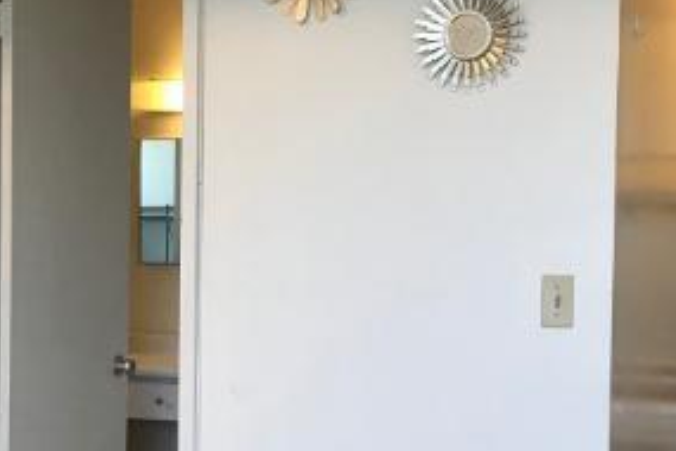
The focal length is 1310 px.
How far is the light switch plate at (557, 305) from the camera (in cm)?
279.1
